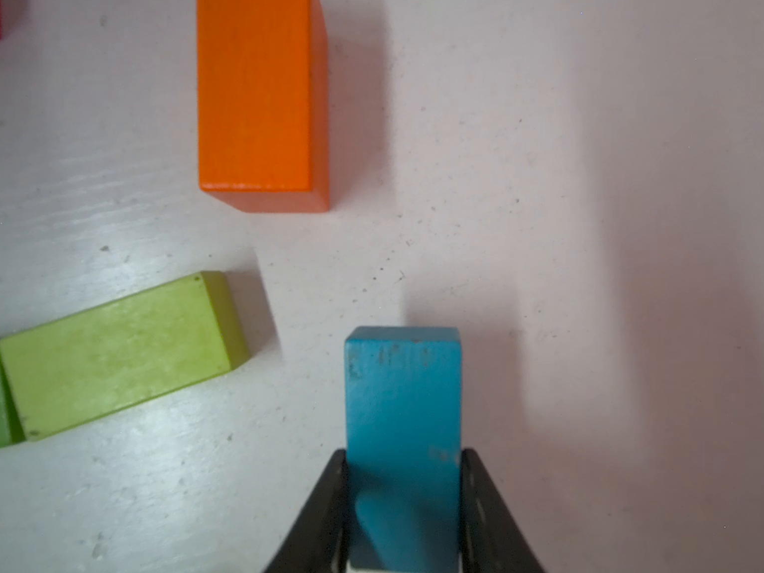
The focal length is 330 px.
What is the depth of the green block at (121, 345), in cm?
9.3
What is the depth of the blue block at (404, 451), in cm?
8.2
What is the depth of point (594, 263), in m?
0.126
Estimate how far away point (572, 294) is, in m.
0.125
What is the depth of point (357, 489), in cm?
8.4
